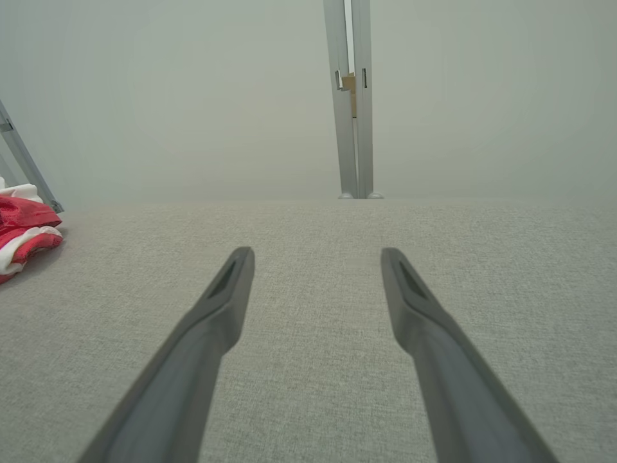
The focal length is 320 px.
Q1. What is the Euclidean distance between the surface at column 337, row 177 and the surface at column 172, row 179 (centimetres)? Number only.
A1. 44.4

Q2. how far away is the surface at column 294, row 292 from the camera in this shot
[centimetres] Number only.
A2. 27.3

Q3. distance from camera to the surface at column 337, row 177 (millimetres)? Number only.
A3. 728

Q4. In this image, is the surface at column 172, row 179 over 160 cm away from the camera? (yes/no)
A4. no

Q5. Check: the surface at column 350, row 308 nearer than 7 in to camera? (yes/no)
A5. no

